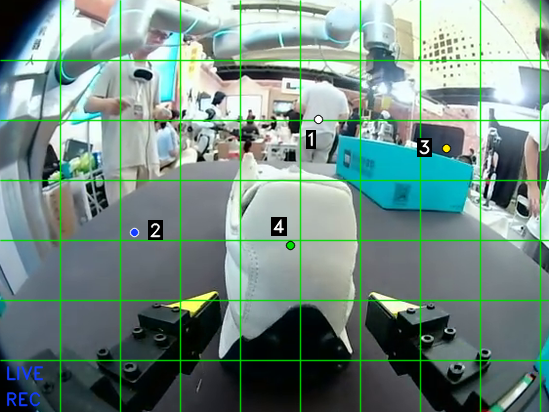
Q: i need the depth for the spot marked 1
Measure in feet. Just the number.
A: 6.6
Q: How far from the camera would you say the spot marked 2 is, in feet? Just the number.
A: 0.9
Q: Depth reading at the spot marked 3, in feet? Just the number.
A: 12.7
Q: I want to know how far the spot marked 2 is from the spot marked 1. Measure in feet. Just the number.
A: 6.8
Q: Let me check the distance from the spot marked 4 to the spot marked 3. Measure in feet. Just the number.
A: 19.9
